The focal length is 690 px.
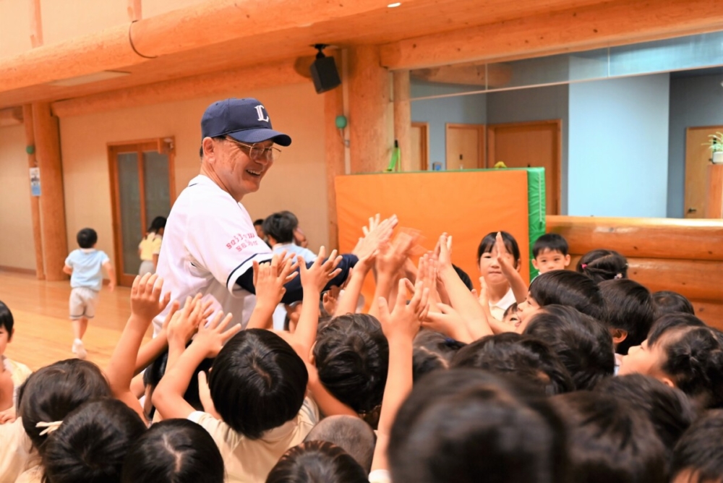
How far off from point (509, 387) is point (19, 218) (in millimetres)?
12287

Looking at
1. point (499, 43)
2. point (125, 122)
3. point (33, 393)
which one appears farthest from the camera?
point (125, 122)

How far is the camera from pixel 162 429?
142 cm

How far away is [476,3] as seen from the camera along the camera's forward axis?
511 centimetres

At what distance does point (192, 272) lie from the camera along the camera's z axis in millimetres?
2094

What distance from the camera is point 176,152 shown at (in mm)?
8859

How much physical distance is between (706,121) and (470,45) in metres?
6.50

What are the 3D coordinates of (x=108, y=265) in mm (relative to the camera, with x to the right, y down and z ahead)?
(-2415, 231, 6555)

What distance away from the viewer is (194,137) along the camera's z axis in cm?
861

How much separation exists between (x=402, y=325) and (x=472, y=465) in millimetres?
924

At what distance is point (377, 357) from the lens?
1.79m

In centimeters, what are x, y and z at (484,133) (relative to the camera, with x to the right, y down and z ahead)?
(185, -162, 1030)

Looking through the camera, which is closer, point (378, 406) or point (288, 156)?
point (378, 406)

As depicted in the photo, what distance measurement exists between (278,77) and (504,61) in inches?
99.1

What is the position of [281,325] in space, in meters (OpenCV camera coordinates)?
(-0.51, 0.53, 4.34)

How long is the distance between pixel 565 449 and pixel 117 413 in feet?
3.76

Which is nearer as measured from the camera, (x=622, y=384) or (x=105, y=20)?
(x=622, y=384)

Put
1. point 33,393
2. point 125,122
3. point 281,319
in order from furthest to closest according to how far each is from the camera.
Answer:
point 125,122 > point 281,319 > point 33,393

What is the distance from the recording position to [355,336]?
1815 millimetres

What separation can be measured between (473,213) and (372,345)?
4.01m

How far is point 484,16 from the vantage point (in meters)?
5.56

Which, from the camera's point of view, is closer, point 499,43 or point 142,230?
point 499,43

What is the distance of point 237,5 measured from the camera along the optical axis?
500 centimetres
